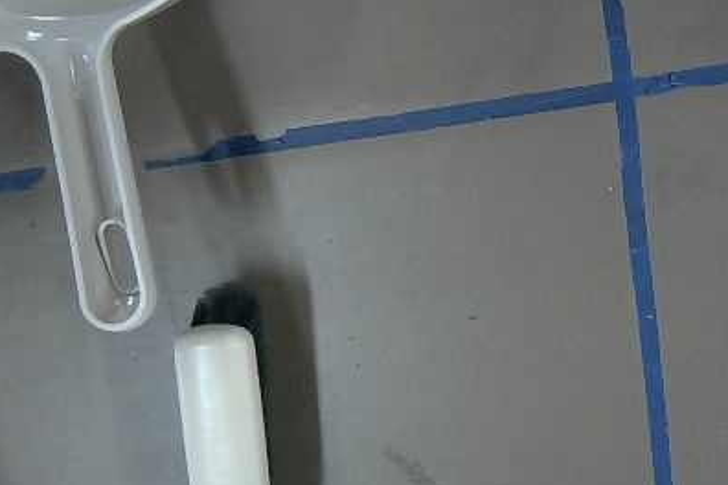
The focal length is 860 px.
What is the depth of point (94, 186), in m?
0.375
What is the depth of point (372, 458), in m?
0.477
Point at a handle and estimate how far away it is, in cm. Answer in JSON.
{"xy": [91, 149], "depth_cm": 37.5}
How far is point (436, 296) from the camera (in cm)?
45.9
